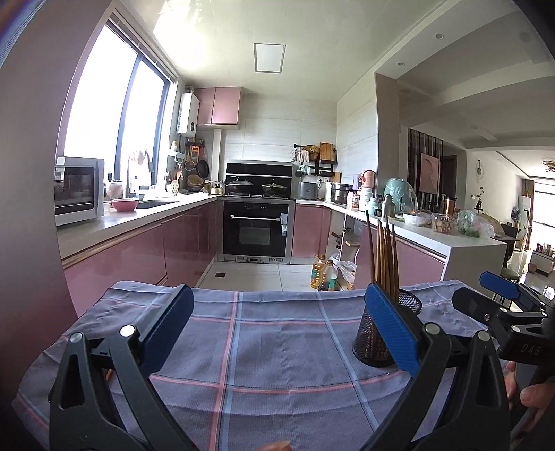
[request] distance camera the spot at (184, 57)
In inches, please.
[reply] About 60.4 in.
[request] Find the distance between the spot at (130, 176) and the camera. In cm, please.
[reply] About 127.5 cm.
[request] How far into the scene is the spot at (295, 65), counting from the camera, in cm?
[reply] About 181.6 cm.
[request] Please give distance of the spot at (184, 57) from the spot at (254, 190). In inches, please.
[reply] About 71.6 in.
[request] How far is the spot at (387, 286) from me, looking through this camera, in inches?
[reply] About 11.3 in.
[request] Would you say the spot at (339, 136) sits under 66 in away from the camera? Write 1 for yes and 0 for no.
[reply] 0
